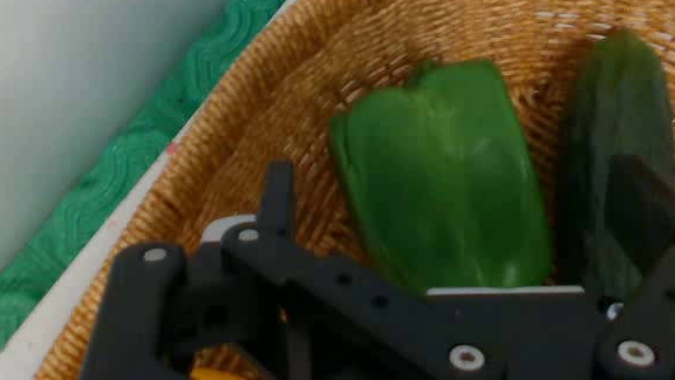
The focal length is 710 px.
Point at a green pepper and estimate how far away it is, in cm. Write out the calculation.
Position in the image: (430, 154)
Opposite edges: (355, 219), (529, 157)
Apparent size = sqrt((529 - 355)^2 + (219 - 157)^2) = 185 px
Actual size: about 5.9 cm
Distance from the camera = focal length * actual size / apparent size = 710 * 5.9 / 185 = 22.6 cm
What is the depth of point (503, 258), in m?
0.218
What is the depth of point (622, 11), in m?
0.254
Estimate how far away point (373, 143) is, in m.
0.229
